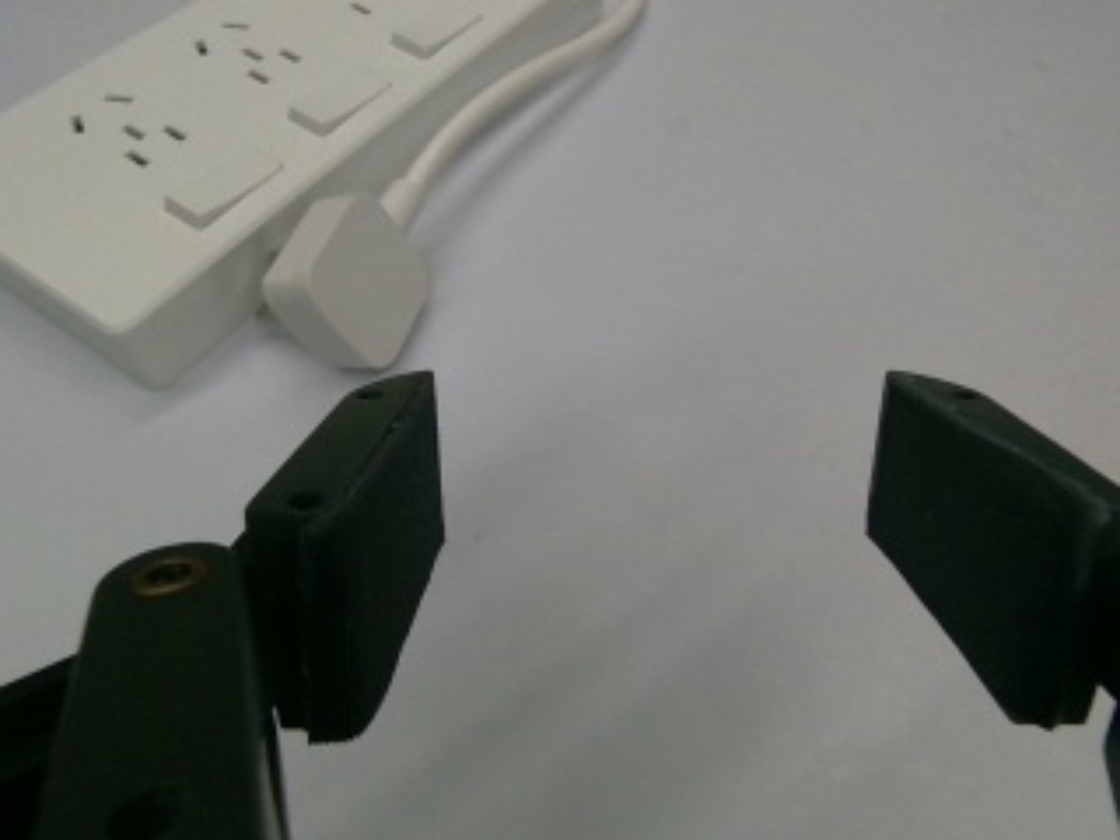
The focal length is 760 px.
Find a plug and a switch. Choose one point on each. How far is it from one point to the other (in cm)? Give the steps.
Plug: at (348, 271), depth ≈ 18.1 cm
Switch: at (215, 190), depth ≈ 19.5 cm
Difference in the image plane ≈ 4.6 cm
Depth difference = 19.5 − 18.1 = 1.4 cm
Straight-line distance = √(difference in the image plane² + depth difference²) = √(4.6² + 1.4²) = 4.8 cm
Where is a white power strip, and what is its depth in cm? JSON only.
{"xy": [120, 197], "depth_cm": 19.5}
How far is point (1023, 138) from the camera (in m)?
0.27
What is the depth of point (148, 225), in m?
0.19
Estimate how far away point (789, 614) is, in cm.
17.6
